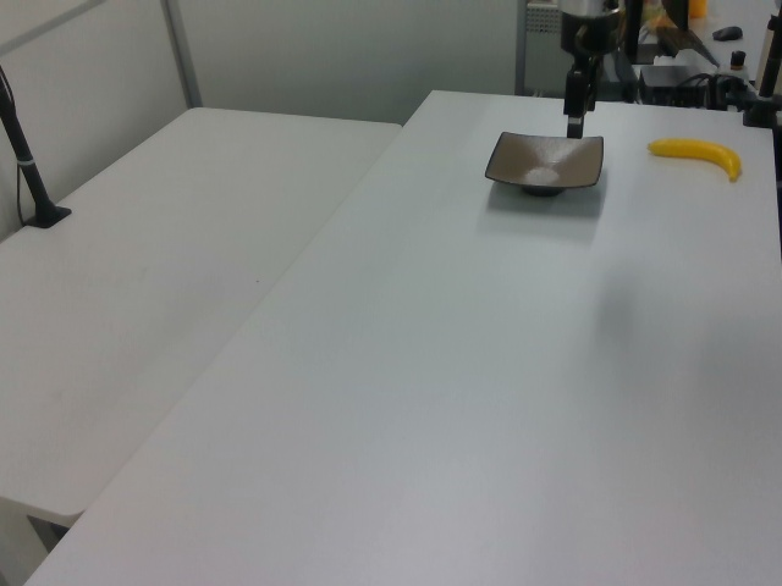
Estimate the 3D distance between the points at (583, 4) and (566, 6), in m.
0.026
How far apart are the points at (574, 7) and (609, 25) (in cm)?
5.3
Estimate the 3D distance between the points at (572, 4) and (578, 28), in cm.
3.4
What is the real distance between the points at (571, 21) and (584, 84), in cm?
8.6
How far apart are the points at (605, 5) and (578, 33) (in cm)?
5.0
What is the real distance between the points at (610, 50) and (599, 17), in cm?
5.0
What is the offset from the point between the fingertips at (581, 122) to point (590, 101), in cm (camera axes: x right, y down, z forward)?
2.0, -3.6, 2.0
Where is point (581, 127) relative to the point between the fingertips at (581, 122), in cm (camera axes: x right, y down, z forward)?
-1.2, 1.8, -4.9
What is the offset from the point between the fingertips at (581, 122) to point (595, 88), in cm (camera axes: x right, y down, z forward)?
2.3, -5.2, 0.5
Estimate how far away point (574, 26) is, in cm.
98.5
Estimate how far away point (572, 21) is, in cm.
98.9
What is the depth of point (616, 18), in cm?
98.4
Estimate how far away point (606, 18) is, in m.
0.995
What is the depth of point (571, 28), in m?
0.991
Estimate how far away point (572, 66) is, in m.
1.038
